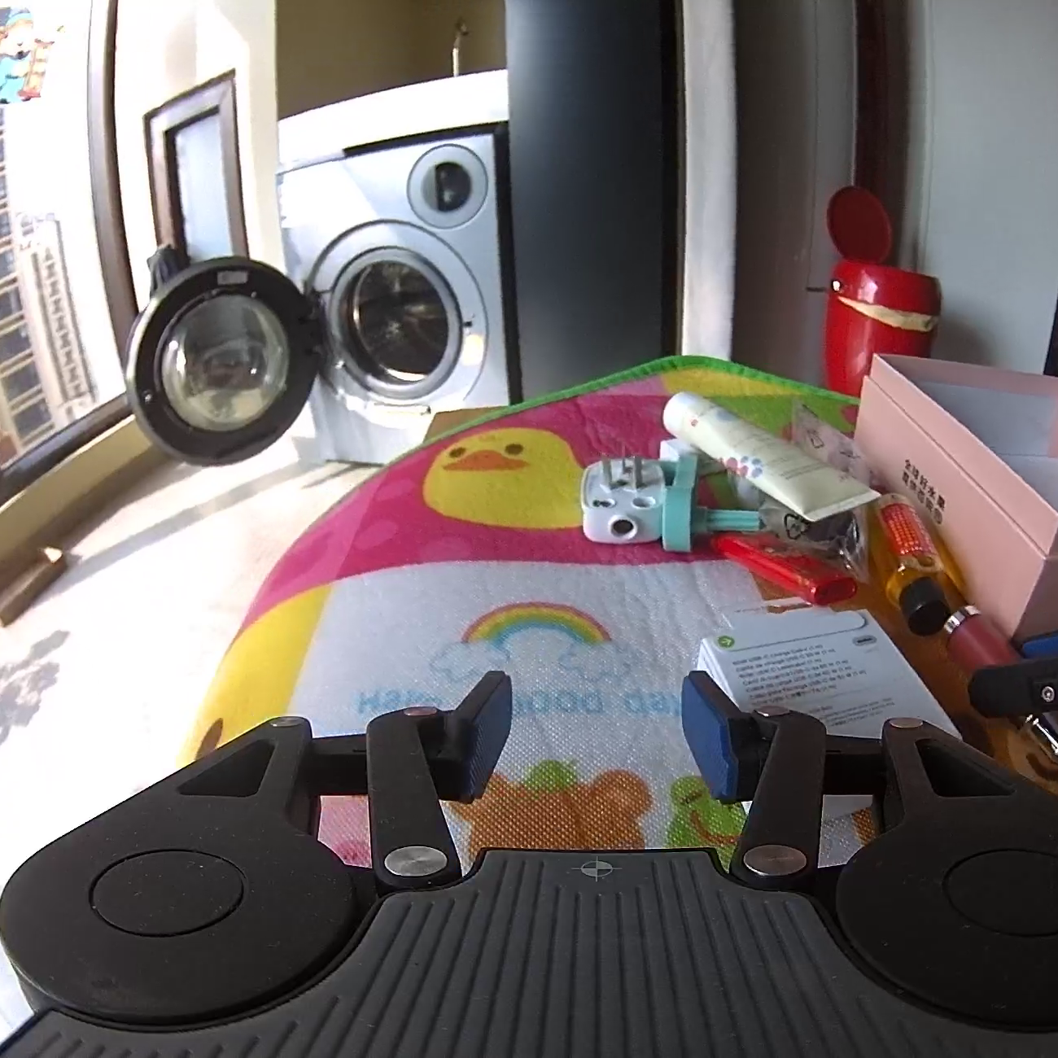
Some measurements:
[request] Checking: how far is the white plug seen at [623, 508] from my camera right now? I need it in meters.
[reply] 0.278 m
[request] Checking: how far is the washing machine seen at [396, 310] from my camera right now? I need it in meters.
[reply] 1.408 m
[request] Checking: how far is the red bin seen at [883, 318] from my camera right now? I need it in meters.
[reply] 1.057 m
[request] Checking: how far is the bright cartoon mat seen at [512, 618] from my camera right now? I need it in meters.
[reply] 0.239 m
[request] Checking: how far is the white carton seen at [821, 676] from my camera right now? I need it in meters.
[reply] 0.174 m
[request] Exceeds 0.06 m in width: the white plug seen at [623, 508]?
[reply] Nope
